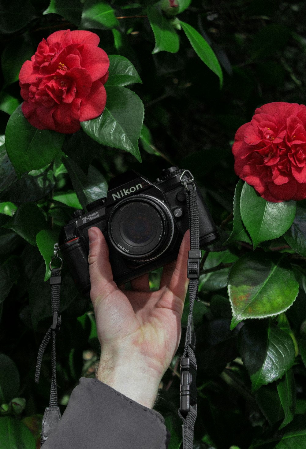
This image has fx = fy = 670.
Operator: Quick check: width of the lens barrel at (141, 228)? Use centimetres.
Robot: about 6.2 centimetres
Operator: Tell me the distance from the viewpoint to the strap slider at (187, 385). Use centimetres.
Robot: about 56.7 centimetres
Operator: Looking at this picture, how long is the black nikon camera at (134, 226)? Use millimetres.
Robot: about 144 millimetres
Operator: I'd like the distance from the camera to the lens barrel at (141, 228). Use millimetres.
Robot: about 641 millimetres
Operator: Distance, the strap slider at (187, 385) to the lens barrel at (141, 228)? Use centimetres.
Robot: about 15.8 centimetres
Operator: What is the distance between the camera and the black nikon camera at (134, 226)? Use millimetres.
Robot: about 639 millimetres
